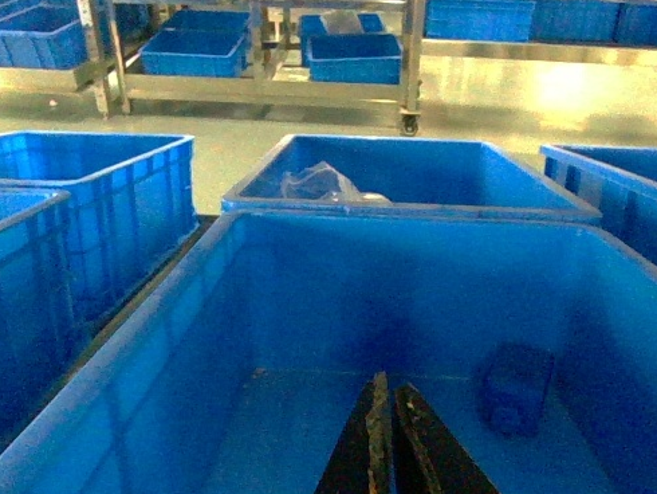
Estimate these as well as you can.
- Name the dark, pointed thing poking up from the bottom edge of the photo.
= It is the tip of the gripper.
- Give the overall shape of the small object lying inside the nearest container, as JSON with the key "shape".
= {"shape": "boxy"}
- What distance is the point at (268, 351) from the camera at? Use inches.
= 20
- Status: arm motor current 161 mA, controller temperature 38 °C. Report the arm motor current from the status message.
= The arm motor current is 161 mA.
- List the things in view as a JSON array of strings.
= ["blue bins", "metal rack", "clear plastic item", "small dark blue object", "dark gripper", "caster wheel"]
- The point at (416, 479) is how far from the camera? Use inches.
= 3
